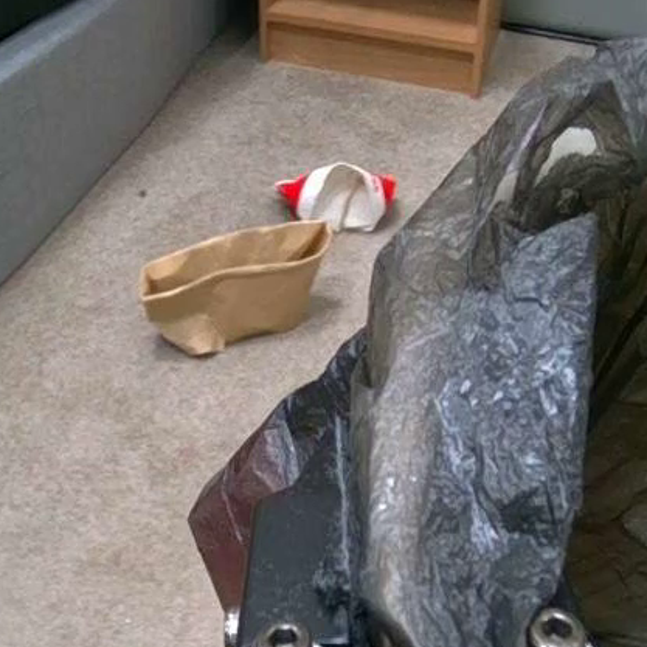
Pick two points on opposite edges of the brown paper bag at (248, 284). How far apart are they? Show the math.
True size ≈ 17.4 cm
Opposite edges: (146, 317), (323, 261)
Size in the image = √((323 − 146)² + (317 − 261)²) = 186 px
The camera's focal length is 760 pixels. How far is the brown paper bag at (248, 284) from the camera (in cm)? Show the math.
Depth = focal length × true size / size in the image = 760 × 17.4 / 186 = 71.1 cm
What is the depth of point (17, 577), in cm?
55.8
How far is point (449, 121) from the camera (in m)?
1.07
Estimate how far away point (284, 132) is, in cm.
101.7
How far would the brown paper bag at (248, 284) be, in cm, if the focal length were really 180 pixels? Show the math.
Depth = focal length × true size / size in the image = 180 × 17.4 / 186 = 16.8 cm
